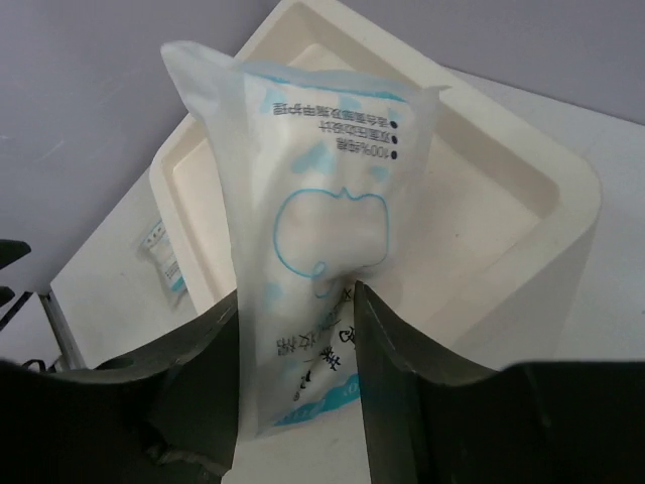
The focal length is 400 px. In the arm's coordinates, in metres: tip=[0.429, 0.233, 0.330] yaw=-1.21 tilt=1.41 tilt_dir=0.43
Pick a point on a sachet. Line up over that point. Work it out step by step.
Sachet: at (323, 221)
Going straight down, the gripper lands at: (306, 291)
Offset right in the picture: about 0.019 m
Offset up in the picture: about 0.011 m
Picture right, in the arm's axes = (cos(yaw), sin(yaw)) = (cos(-1.21), sin(-1.21)) = (0.353, -0.936)
Picture up, in the arm's axes = (-sin(yaw), cos(yaw)) = (0.936, 0.353)
Move = offset right * picture right + offset up * picture up = 0.019 * (0.353, -0.936) + 0.011 * (0.936, 0.353) = (0.017, -0.014) m
Goal = tip + move = (0.429, 0.233) + (0.017, -0.014) = (0.446, 0.219) m
Length of the move = sqrt(0.017^2 + (-0.014)^2) = 0.022 m
Already lined up (within 0.02 m)? 0.022 >= 0.02, so no
